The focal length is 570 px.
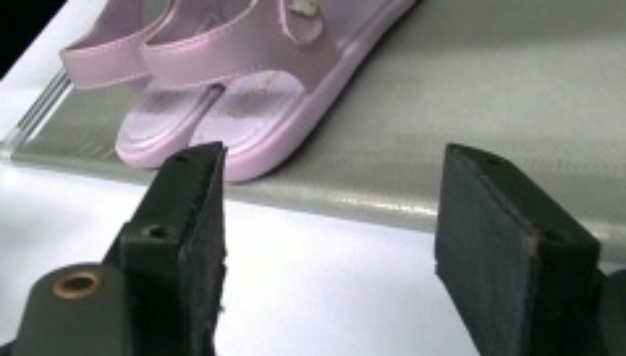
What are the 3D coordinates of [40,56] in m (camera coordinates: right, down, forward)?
(-0.252, -0.113, 0.505)

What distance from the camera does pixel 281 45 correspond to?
186 millimetres

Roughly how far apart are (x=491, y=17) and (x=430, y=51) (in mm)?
23

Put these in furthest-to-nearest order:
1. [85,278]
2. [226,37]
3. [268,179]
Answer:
1. [268,179]
2. [226,37]
3. [85,278]

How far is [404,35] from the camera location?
0.733ft

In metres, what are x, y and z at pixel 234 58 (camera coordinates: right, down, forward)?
(-0.025, -0.038, 0.180)

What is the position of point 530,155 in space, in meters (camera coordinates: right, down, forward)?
(0.060, -0.006, 0.161)

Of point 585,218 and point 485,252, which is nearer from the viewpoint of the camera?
point 485,252

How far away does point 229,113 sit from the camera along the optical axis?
22.2 centimetres

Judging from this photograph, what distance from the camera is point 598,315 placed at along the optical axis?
0.070m

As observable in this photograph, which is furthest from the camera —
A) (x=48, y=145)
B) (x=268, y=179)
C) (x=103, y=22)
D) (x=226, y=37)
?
(x=48, y=145)

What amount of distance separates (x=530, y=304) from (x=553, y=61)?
12.1cm

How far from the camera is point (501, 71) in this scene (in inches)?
7.29

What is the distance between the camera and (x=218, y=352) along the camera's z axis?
0.186 metres

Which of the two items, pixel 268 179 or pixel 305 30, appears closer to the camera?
pixel 305 30

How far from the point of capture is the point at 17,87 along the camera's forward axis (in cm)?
49.1

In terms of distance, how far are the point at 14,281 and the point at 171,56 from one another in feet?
0.596

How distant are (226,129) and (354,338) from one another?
0.313 ft

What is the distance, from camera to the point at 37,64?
0.501m

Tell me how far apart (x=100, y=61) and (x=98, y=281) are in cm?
17.6

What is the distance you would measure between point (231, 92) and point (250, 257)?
0.238 ft

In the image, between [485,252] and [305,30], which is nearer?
[485,252]

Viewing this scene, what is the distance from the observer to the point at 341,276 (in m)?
0.176
